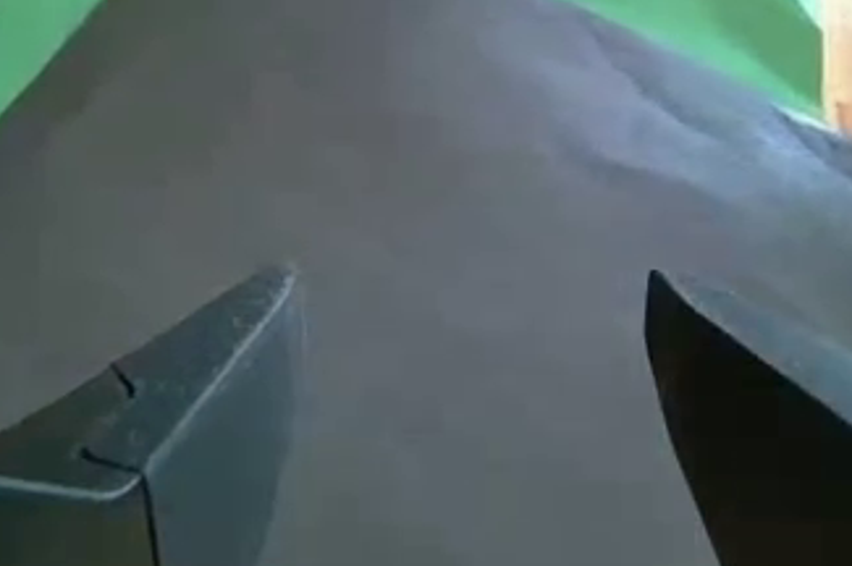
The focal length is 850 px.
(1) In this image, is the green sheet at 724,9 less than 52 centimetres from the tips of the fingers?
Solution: yes
